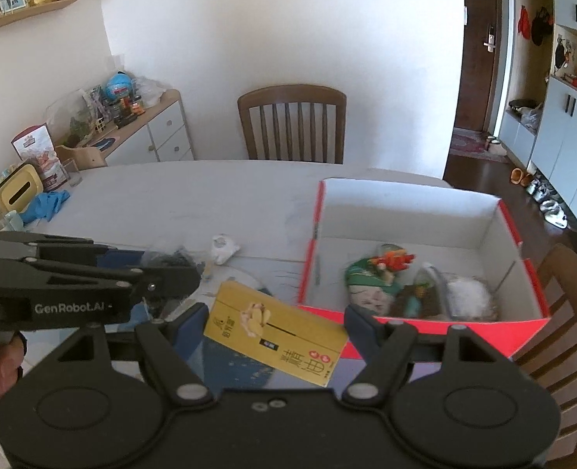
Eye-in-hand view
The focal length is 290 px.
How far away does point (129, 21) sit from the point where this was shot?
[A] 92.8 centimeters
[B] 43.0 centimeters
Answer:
A
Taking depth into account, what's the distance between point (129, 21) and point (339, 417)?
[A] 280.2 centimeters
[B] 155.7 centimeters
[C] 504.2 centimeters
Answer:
B
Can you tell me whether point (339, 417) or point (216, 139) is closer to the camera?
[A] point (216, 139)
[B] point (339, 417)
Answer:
B
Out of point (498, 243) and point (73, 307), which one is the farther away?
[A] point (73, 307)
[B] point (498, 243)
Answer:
B
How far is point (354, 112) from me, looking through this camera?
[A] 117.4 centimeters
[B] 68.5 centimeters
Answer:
A
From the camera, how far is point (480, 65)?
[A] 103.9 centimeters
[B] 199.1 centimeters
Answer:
B
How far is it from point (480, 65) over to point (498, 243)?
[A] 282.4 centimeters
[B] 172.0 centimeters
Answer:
A
